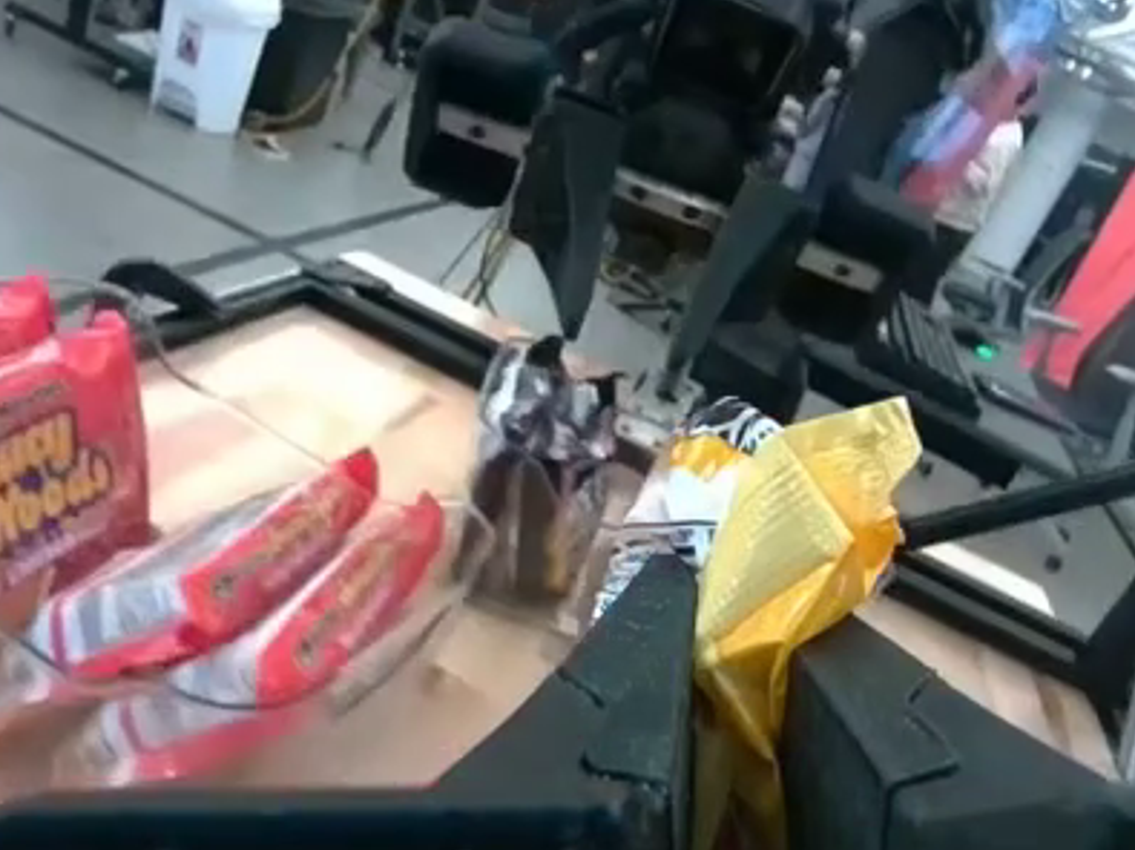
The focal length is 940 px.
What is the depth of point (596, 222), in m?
0.30
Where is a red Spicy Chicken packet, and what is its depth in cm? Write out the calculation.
Position in the image: (173, 730)
Edge pixels: (243, 635), (298, 716)
Size in pixels = √((298 - 243)² + (716 - 635)²) = 98 px
True size ≈ 3.1 cm
Distance = focal length × true size / size in pixels = 940 × 3.1 / 98 = 29.7 cm
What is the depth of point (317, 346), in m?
0.72
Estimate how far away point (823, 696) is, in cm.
7.1
